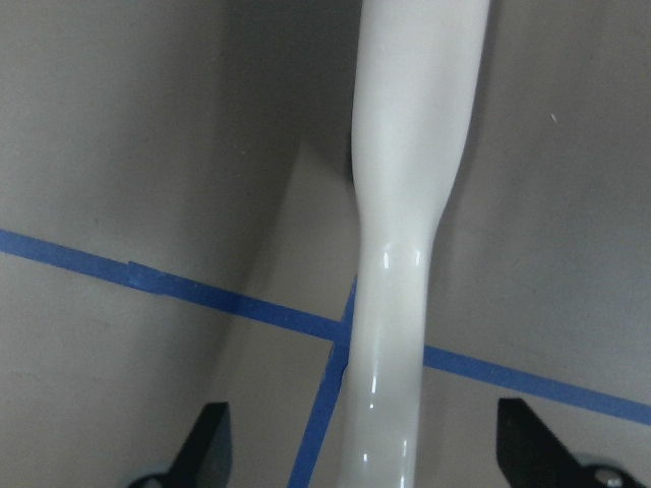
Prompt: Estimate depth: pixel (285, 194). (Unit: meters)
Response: 0.20 m

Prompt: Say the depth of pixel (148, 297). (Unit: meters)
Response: 0.21 m

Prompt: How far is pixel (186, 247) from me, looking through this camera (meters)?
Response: 0.21 m

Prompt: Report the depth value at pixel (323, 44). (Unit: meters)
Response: 0.19 m

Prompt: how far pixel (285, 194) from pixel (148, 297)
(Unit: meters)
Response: 0.08 m

